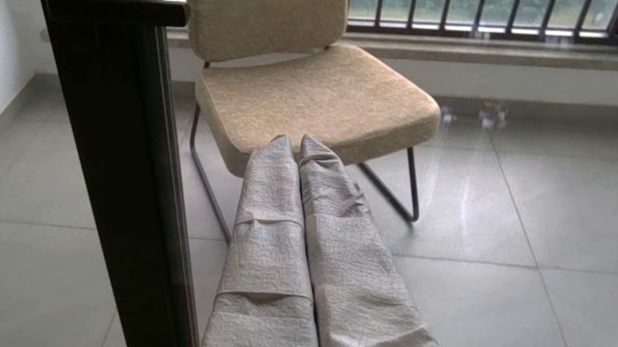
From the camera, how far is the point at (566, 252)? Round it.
It's 1.7m away.
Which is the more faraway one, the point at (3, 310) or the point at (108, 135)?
Looks like the point at (3, 310).
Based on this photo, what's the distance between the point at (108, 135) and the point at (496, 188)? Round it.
roughly 1.6m
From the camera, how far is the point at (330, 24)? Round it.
Roughly 1.8m from the viewpoint.
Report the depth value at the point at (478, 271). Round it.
About 1.6m from the camera.
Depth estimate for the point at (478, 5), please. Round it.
Estimated at 2.2m.
